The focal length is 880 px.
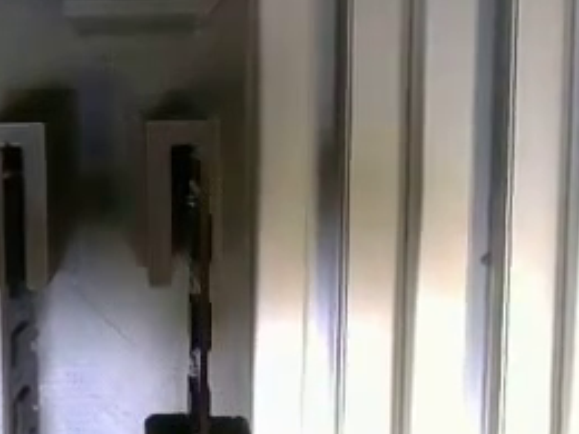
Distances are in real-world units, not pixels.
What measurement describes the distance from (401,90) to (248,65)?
0.04 meters

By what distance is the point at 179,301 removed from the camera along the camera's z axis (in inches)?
8.16

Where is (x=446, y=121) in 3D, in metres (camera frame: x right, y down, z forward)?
(0.036, -0.023, 0.218)

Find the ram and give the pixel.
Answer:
(194, 283)

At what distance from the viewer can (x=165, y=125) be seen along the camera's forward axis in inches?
7.51

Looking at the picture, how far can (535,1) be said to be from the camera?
0.22 metres

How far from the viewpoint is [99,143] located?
0.655 ft

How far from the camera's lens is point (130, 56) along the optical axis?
199 mm

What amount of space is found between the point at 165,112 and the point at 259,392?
7.1 cm

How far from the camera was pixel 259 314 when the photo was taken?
21.4cm

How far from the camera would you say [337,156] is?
0.700ft

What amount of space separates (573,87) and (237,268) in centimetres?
9.1

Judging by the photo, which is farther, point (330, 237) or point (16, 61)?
point (330, 237)

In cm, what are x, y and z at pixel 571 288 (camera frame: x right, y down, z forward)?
(6.7, 1.7, 22.9)

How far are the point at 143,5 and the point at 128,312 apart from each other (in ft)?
0.23

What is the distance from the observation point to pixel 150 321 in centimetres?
20.7
